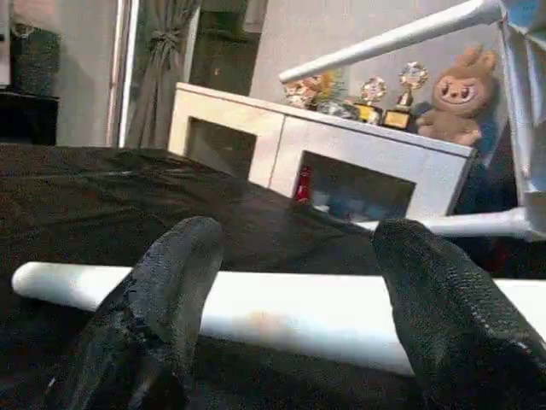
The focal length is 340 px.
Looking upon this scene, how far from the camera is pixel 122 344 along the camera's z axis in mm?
57

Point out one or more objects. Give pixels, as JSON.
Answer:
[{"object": "plush toy", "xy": [460, 89]}, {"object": "leg", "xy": [281, 311]}]
